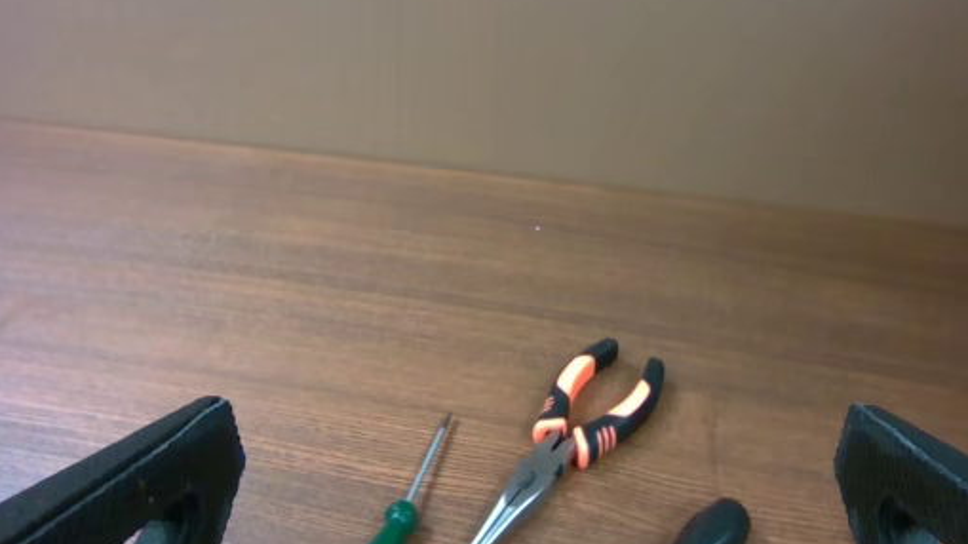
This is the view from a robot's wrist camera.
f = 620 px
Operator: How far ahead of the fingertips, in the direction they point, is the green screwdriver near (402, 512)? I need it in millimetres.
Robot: Estimated 121 millimetres.
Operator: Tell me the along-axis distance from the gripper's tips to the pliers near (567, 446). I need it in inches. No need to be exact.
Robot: Approximately 6 inches.
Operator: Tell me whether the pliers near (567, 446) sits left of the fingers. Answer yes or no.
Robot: No.
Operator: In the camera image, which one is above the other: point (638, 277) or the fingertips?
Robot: In the camera image, point (638, 277) is above the fingertips.
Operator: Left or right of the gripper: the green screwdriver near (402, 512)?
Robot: The green screwdriver near (402, 512)? left.
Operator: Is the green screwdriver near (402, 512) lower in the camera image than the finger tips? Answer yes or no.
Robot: Yes.
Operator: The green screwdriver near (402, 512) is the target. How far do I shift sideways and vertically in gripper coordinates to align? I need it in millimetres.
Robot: Shift 62 millimetres to the left and 168 millimetres down.
